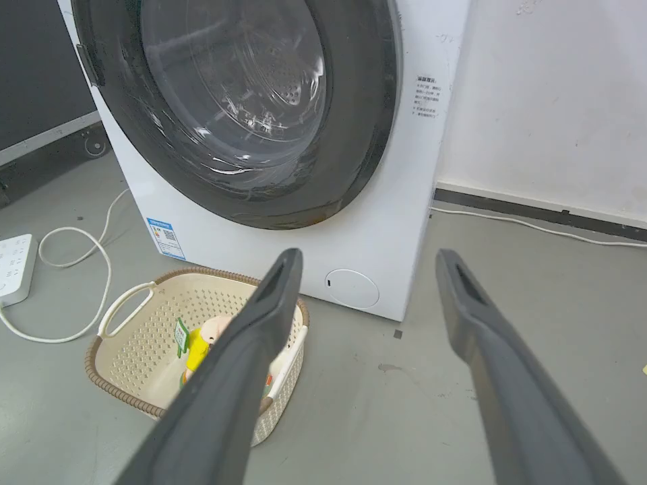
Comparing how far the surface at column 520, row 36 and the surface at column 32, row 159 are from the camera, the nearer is the surface at column 520, row 36.
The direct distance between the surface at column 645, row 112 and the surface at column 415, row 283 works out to 70.5 cm.
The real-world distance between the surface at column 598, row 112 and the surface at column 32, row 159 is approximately 185.4 cm.
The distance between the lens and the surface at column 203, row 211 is 68.5 cm.
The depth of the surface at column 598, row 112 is 74.1 cm.
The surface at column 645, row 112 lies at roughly 69.9 cm from the camera.
